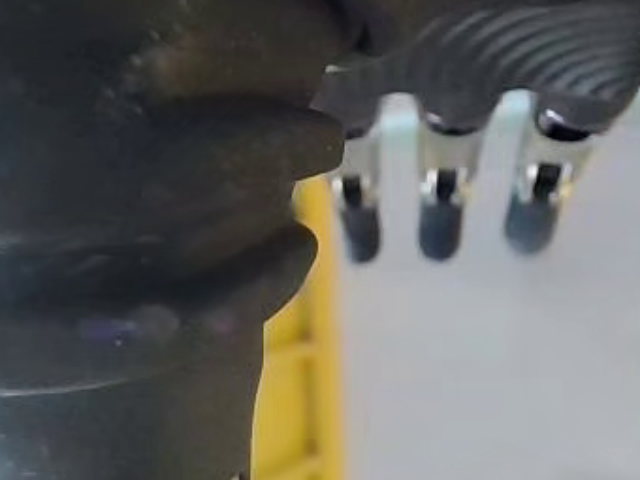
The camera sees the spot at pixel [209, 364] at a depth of 70 millimetres.
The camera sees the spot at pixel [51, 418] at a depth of 70 millimetres.
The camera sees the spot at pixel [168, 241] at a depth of 61 millimetres.
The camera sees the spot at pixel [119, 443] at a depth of 73 millimetres.
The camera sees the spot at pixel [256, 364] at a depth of 77 millimetres.
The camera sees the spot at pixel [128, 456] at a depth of 74 millimetres.
